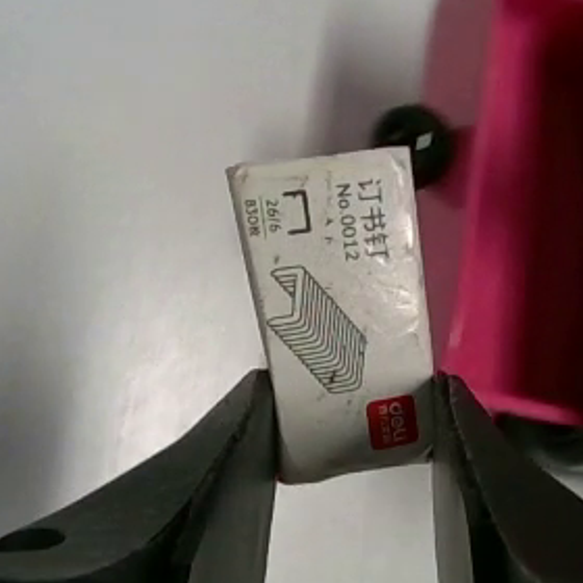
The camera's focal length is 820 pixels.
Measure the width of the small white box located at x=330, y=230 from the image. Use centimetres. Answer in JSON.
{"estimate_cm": 2.7}

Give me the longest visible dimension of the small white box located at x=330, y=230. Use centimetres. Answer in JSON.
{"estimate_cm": 5.3}

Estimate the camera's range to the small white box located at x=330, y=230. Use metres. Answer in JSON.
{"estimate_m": 0.133}

